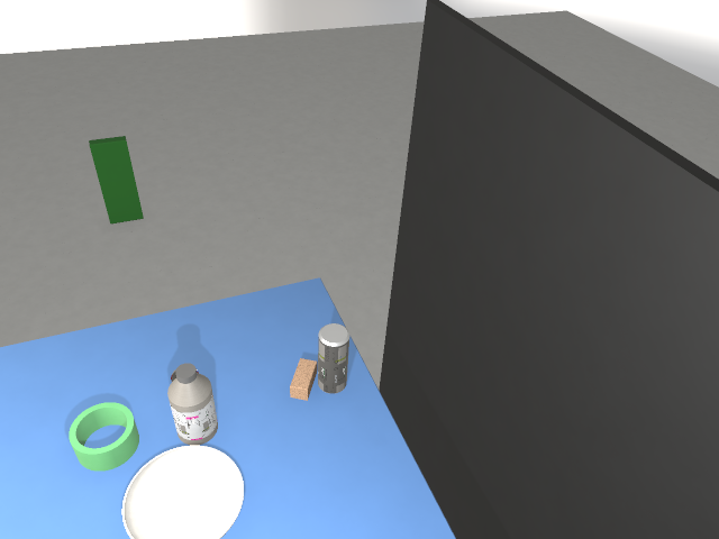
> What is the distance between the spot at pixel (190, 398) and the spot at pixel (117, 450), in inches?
5.6
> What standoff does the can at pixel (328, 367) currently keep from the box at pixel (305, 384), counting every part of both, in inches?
0.3
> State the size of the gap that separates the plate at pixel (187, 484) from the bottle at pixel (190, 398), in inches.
0.5
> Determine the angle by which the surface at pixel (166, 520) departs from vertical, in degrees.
90
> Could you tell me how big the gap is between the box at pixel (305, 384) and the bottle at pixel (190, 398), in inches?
5.2
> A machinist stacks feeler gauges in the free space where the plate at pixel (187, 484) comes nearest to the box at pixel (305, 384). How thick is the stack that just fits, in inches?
6.3
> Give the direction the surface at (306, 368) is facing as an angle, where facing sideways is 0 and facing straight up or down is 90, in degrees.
90
